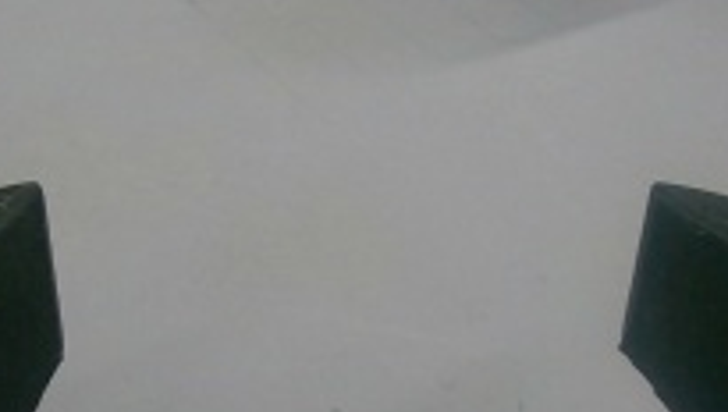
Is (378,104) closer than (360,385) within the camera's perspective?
No

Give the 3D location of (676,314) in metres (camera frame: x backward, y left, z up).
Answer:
(-0.096, -0.038, -0.013)

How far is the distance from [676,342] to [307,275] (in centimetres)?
11.4

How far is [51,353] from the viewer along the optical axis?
97mm

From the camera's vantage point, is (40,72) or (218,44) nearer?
(40,72)

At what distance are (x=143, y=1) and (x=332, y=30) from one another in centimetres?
7.0

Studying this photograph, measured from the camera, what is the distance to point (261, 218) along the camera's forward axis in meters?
0.211

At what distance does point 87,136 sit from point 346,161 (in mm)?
77

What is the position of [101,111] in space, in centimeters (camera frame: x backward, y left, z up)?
(-23.4, 8.1, 2.9)

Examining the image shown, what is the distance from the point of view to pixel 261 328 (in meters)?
0.182

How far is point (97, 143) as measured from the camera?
0.223 metres

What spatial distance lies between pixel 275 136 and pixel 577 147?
0.098 m

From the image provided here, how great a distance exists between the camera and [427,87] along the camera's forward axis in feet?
0.890

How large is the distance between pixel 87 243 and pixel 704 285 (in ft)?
0.495

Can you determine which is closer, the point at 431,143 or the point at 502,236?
the point at 502,236

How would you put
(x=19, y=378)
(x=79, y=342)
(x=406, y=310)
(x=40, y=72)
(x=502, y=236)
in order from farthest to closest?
1. (x=40, y=72)
2. (x=502, y=236)
3. (x=406, y=310)
4. (x=79, y=342)
5. (x=19, y=378)

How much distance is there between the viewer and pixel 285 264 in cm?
19.9

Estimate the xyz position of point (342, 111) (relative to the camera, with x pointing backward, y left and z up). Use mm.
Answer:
(-253, 7, 30)

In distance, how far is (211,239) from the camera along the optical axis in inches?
7.94

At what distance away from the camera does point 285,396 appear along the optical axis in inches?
6.65

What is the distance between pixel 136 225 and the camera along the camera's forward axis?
0.660 feet

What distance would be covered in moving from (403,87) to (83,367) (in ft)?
0.487

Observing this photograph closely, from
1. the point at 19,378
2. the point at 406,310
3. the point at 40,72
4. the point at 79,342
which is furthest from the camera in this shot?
the point at 40,72
